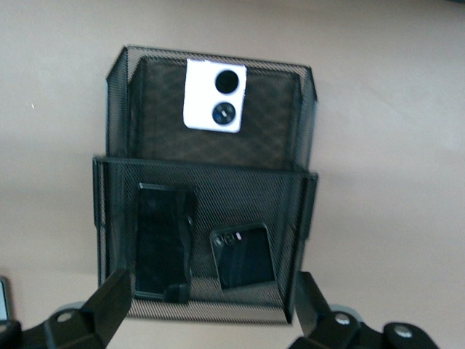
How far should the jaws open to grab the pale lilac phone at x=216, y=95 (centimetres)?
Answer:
7.8 cm
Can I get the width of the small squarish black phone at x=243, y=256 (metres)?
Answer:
0.071 m
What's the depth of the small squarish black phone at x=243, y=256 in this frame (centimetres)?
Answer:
35.0 cm
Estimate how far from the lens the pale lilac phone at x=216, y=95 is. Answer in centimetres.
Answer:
36.5 cm
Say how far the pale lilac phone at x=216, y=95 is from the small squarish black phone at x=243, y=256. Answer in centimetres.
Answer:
20.8 cm
